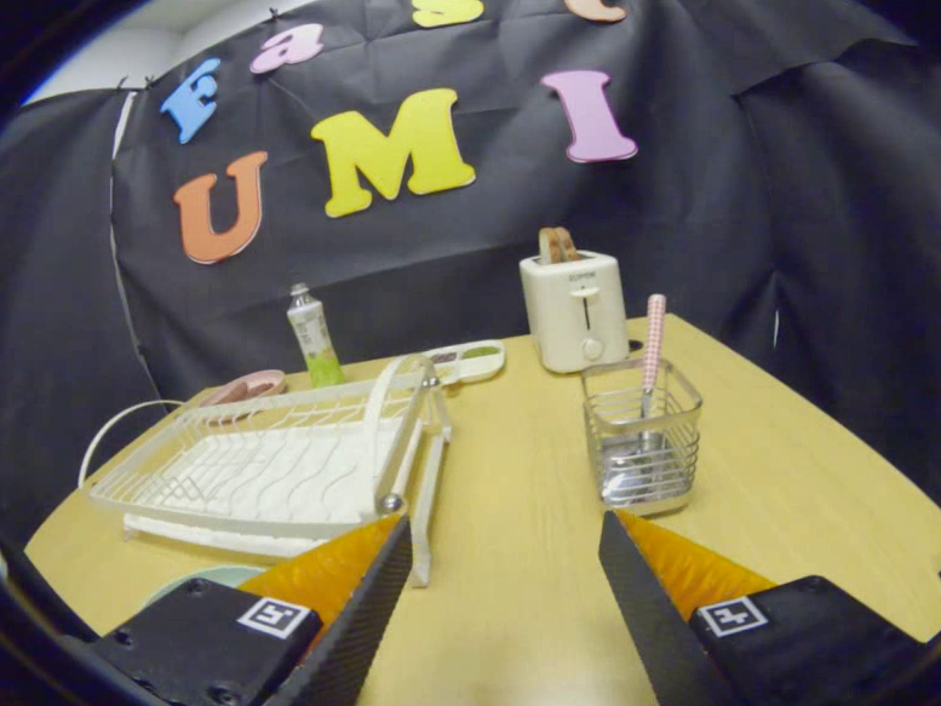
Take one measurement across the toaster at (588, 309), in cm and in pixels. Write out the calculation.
Actual size ≈ 12.6 cm
Opposite edges: (529, 318), (622, 304)
Size in pixels = √((622 - 529)² + (318 - 304)²) = 94 px
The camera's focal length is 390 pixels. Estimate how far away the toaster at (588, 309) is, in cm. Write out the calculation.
Depth = focal length × actual size / size in pixels = 390 × 12.6 / 94 = 52.3 cm
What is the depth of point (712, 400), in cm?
39.6
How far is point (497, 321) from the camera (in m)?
0.83
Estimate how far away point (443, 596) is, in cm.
20.2
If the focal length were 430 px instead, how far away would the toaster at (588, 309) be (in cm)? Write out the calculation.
Depth = focal length × actual size / size in pixels = 430 × 12.6 / 94 = 57.6 cm
